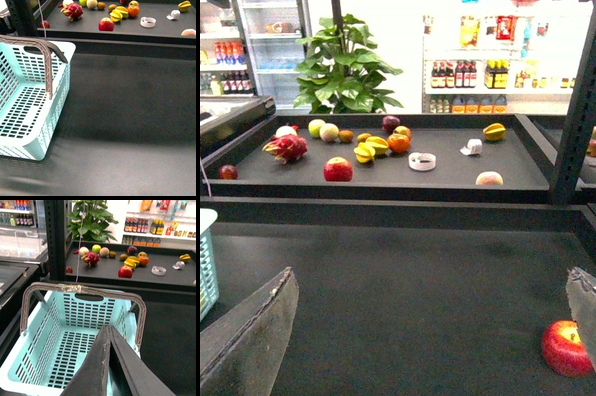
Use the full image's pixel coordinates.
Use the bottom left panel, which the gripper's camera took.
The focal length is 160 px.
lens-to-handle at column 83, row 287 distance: 37 cm
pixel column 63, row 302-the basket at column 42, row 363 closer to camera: The basket at column 42, row 363
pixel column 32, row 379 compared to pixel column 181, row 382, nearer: Pixel column 32, row 379
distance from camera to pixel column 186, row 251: 164 cm
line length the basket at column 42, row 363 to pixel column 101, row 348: 48 cm
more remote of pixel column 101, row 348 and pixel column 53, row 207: Pixel column 53, row 207
